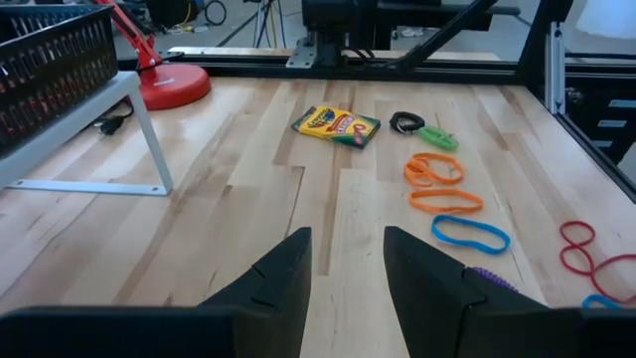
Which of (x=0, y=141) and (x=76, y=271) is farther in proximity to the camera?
(x=76, y=271)

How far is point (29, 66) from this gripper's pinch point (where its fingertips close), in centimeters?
21.9

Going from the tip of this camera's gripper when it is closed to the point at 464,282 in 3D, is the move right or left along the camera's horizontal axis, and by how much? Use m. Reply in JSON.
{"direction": "right", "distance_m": 0.020}

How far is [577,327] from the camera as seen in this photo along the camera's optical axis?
37 mm

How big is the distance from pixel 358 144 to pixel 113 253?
0.990 ft

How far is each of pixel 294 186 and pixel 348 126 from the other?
0.443 feet

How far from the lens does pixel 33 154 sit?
200 millimetres

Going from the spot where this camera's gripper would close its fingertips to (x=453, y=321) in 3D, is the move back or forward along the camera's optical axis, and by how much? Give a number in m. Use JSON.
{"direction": "back", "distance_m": 0.046}

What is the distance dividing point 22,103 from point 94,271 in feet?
0.532

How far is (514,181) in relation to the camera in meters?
0.375

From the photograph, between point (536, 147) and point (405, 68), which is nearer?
point (536, 147)

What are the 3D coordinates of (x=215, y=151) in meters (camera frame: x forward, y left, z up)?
(0.436, 0.143, 0.041)

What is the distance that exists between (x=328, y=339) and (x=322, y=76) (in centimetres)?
50.0

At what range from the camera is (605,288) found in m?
0.264

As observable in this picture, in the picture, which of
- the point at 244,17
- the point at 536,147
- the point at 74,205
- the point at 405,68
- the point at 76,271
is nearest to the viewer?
the point at 76,271

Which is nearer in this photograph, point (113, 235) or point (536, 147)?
point (113, 235)

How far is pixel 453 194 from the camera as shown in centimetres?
35.8

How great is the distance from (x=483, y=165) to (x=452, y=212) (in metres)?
0.105

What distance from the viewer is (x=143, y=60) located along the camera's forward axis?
54.4 cm

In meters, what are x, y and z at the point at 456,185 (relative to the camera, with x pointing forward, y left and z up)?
(0.372, -0.157, -0.004)

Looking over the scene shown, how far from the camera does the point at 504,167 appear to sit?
396mm

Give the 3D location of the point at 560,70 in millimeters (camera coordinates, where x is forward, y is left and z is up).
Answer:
(516, -390, 182)

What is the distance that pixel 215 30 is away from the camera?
13.448ft

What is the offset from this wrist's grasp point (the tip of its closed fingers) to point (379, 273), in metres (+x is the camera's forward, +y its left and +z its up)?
(0.171, -0.041, -0.061)

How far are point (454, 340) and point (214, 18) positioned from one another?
5.253m

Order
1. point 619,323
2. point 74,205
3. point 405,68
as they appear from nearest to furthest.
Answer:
point 619,323, point 74,205, point 405,68

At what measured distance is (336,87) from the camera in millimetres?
595
